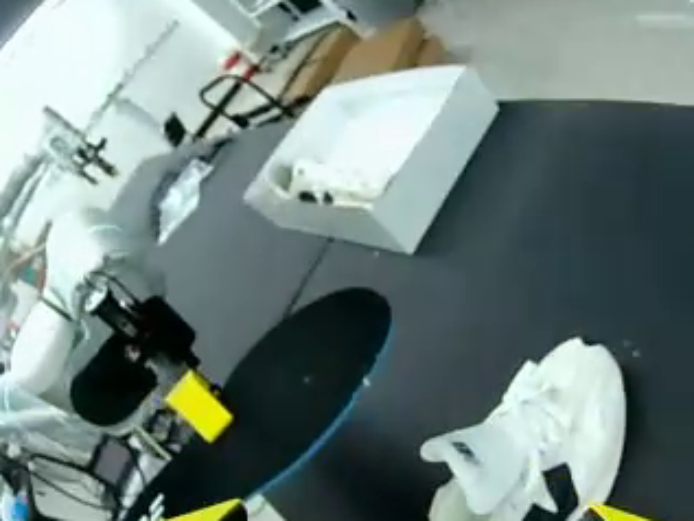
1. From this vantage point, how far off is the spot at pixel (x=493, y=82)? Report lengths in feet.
7.0 ft
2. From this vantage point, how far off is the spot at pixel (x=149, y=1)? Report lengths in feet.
13.2 ft
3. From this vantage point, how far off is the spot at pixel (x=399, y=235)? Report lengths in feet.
2.0 ft
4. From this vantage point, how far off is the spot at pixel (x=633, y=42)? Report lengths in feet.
5.5 ft
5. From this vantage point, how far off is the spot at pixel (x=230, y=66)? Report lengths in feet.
15.6 ft
